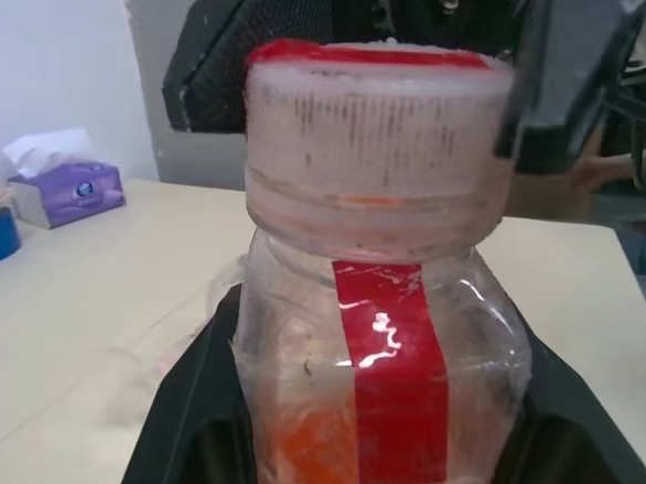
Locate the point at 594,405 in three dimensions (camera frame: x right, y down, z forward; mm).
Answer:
(38, 23, 60)

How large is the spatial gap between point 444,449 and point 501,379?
0.48 inches

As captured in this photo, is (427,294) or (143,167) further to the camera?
(143,167)

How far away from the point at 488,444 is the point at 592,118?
0.147ft

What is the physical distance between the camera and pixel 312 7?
0.258ft

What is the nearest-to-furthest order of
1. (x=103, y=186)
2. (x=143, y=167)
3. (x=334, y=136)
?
1. (x=334, y=136)
2. (x=103, y=186)
3. (x=143, y=167)

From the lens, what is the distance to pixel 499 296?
0.07m

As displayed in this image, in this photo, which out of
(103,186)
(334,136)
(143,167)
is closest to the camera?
(334,136)

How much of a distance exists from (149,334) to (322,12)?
33.4cm

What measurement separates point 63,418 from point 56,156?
0.49 meters

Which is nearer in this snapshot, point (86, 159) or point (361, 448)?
point (361, 448)

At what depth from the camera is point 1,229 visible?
1.705 ft

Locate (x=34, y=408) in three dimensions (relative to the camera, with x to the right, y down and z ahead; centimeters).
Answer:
(-19.6, 11.3, 28.7)

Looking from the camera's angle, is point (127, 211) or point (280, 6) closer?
point (280, 6)

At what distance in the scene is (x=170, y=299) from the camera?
41.2 cm

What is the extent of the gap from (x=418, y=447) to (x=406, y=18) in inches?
3.38

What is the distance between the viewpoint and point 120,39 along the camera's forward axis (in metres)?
0.80

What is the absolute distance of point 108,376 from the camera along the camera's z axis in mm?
311

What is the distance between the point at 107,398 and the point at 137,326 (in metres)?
0.09

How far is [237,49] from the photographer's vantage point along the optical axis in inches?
2.43

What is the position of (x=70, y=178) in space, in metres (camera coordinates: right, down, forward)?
(-0.371, -0.094, 0.629)

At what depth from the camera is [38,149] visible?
24.51 inches

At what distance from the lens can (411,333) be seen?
0.06 metres
